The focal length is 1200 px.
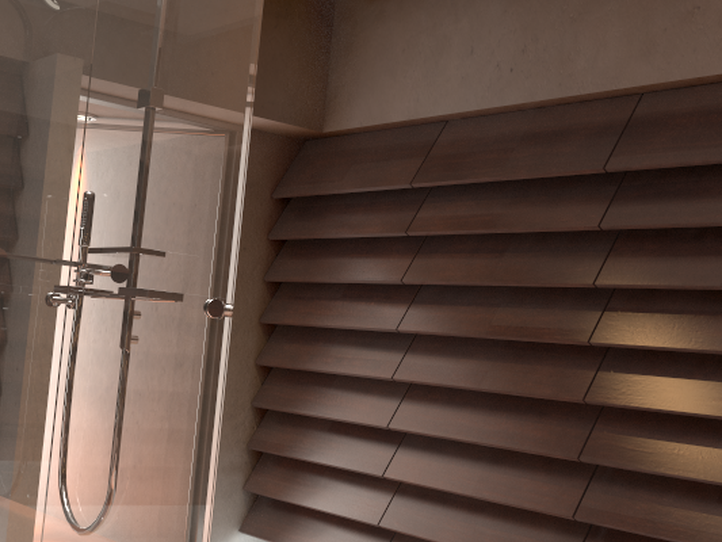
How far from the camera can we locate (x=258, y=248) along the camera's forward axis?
5436 millimetres

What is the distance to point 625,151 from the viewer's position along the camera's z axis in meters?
3.90

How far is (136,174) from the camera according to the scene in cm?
261

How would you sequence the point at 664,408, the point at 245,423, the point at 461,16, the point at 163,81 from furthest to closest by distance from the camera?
the point at 245,423 > the point at 461,16 > the point at 664,408 > the point at 163,81

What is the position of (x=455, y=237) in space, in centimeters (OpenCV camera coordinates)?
(36, -13, 460)

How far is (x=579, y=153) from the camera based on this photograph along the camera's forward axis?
13.3 ft

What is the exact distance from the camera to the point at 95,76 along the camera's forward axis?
2.55 meters

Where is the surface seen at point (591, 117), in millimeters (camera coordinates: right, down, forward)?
(796, -530, 4153)

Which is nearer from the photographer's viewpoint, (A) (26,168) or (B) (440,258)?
(A) (26,168)

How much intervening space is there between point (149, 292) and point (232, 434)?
9.22 feet

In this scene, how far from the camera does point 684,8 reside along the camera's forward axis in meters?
3.84

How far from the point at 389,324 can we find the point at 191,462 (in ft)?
6.85

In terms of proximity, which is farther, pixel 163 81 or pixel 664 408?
pixel 664 408

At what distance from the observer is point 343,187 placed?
5050 mm

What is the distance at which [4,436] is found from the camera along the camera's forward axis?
243 centimetres

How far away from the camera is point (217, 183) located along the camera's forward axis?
8.98 ft

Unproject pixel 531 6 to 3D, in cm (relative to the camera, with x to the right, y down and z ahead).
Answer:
(62, -96, 439)

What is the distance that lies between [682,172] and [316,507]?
2.09 metres

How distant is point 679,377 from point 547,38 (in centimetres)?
136

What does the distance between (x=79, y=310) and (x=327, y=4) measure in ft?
10.3

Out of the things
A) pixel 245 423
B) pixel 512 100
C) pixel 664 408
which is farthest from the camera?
pixel 245 423

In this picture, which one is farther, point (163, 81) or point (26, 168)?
point (163, 81)

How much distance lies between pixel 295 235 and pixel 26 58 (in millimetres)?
2860
